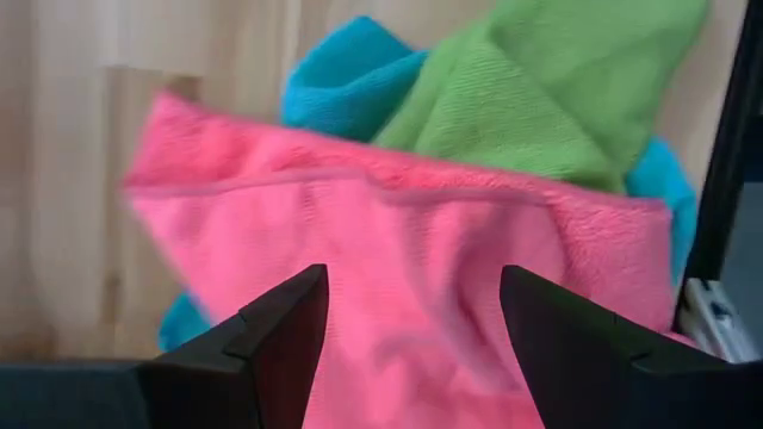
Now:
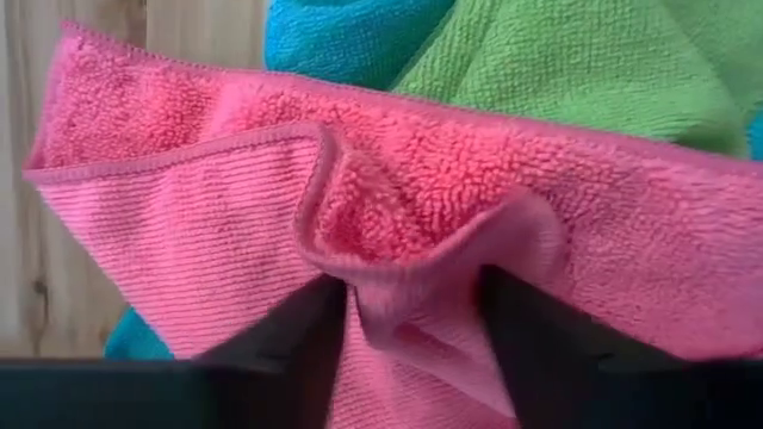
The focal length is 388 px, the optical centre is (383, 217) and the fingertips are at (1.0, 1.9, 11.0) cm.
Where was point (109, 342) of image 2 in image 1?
[162, 324]
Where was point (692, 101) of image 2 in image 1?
[571, 155]
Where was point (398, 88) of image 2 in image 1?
[376, 142]
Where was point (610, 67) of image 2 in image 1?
[514, 134]
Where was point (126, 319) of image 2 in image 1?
[176, 305]
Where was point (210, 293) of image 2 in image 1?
[248, 280]
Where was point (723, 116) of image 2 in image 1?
[594, 165]
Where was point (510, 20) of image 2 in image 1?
[447, 105]
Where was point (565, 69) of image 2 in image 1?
[485, 136]
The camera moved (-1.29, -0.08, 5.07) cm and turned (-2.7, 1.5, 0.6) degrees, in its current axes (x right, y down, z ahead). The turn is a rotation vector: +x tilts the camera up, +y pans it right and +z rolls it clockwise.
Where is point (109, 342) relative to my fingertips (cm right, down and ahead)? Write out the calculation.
Same point in image 1: (162, 324)
Lens distortion: small
Corrected for the turn = (162, 324) rotated by (2.7, -1.5, -0.6) degrees = (152, 308)
Parallax in x = 152 − 109 = 43 px
Pixels from centre = 152 − 383 = -231 px
Depth = (focal length × move right − pixels from centre × move ahead) / parallax = (388 × (-1.29) − (-231) × 5.07) / 43 = (-500.52 − (-1171.17)) / 43 = 670.65 / 43 = 15.6 cm
Right of the camera ≈ -11.2 cm
Down from the camera ≈ 5.1 cm
Offset = (right, down, depth) − fingertips = (-11.2, 5.1, 15.6) − (1.0, 1.9, 11.0) = (-12.2, 3.2, 4.6) cm
If I closed now, would that point be between the fingertips? no
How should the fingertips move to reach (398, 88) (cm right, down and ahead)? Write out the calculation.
Same point in image 1: (376, 142)
Lens distortion: small
Corrected for the turn = (376, 142) rotated by (2.7, -1.5, -0.6) degrees = (365, 123)
Parallax in y = 123 − 88 = 35 px
Pixels from centre = 123 − 217 = -94 px
Depth = (focal length × move down − pixels from centre × move ahead) / parallax = (388 × (-0.08) − (-94) × 5.07) / 35 = (-31.04 − (-476.58)) / 35 = 445.54 / 35 = 12.7 cm
Right of the camera = (x − centre x) × depth / focal length = (398 − 383) × 12.7 / 388 = 0.5 cm
Down from the camera = (y − centre y) × depth / focal length = (88 − 217) × 12.7 / 388 = -4.2 cm
Offset = (right, down, depth) − fingertips = (0.5, -4.2, 12.7) − (1.0, 1.9, 11.0) = (-0.5, -6.1, 1.7) cm
If I closed now, would that point be between the fingertips? no
